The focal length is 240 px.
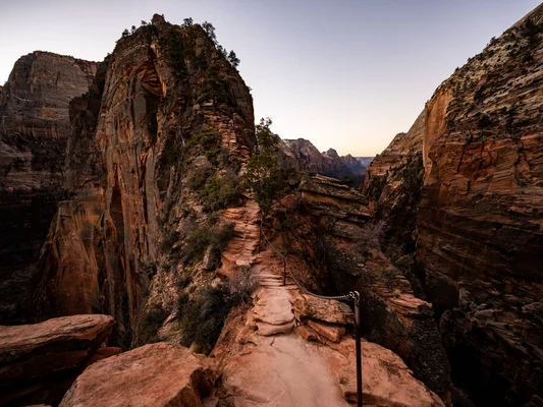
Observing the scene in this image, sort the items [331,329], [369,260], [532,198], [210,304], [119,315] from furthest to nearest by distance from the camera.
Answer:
[119,315] > [532,198] > [369,260] > [210,304] > [331,329]

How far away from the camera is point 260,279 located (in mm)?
7638

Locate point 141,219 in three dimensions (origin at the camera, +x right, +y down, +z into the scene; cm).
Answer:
(-1049, 126, 1989)

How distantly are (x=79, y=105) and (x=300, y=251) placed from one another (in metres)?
33.5

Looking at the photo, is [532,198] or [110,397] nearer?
[110,397]

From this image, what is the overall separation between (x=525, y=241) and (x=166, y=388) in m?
17.7

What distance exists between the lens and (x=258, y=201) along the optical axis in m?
9.61

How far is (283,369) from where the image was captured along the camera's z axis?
15.5 ft

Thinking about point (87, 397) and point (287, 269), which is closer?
point (87, 397)

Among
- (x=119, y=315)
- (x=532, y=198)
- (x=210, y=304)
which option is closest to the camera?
(x=210, y=304)

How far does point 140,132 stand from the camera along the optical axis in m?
19.3

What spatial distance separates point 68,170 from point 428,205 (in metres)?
37.4

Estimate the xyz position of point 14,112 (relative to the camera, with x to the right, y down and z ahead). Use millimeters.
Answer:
(-44880, -16023, 43956)

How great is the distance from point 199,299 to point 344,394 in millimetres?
4939

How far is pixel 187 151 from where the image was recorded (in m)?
15.4

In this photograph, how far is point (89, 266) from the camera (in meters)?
26.9

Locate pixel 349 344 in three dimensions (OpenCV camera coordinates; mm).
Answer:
(1795, 3202, 5411)

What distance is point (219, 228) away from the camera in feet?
31.4

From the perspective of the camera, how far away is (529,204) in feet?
41.1

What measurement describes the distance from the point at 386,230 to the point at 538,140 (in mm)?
16723

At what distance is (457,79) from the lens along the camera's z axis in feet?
67.7

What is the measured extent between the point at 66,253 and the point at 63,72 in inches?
1635

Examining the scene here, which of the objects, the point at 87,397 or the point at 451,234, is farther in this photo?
the point at 451,234
